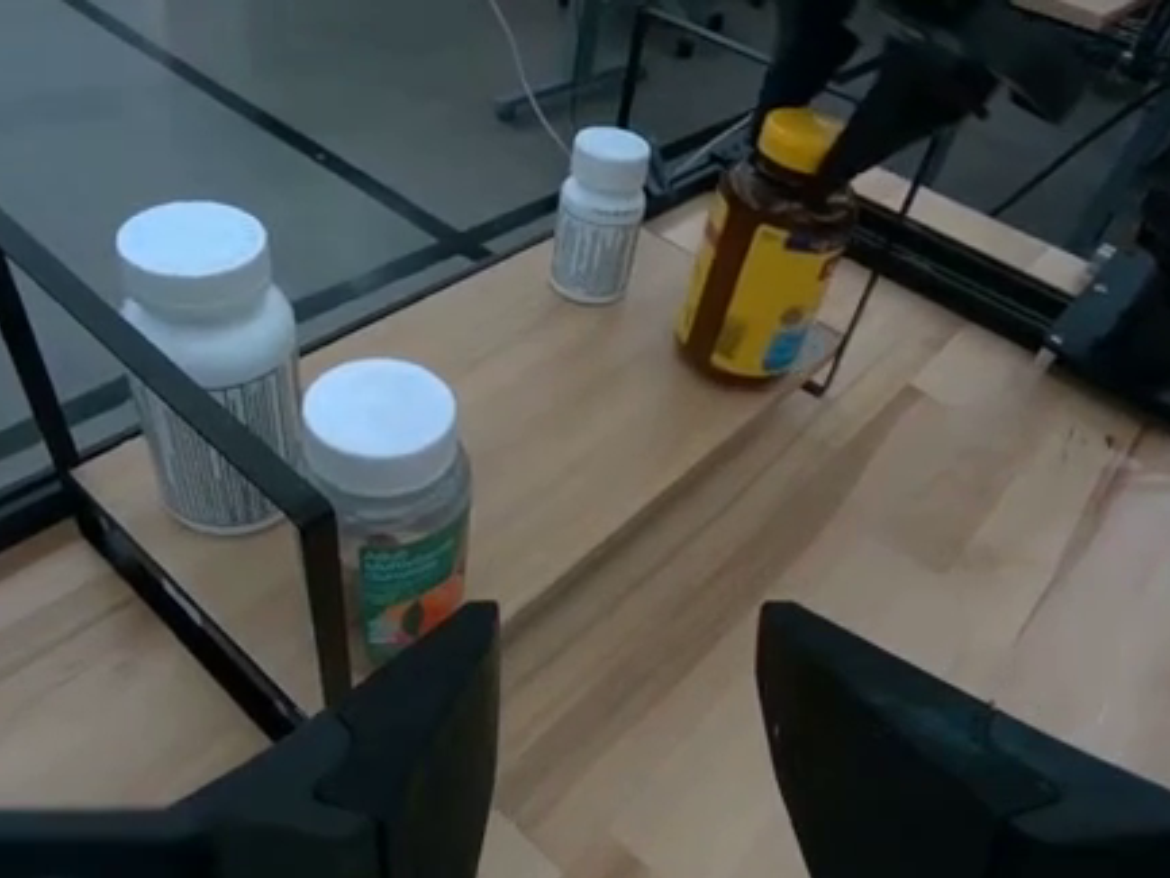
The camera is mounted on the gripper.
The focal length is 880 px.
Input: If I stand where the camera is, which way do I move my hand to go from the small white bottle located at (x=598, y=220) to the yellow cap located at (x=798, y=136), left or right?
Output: Right.
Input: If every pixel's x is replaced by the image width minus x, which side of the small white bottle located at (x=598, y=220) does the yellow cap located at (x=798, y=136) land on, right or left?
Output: Left.
